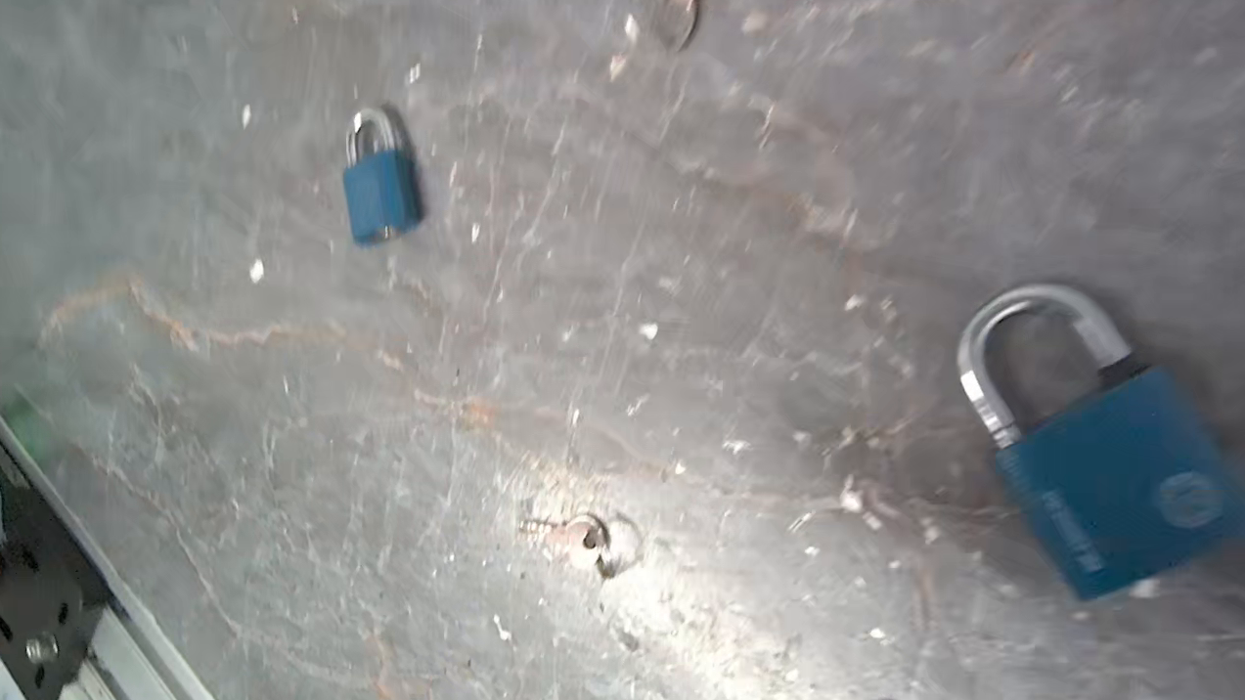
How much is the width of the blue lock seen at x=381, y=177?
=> I'd say 27 mm.
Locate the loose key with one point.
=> x=584, y=539
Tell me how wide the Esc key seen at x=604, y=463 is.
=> I can't see the Esc key here.
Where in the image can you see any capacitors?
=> I can't find the capacitors in this picture.
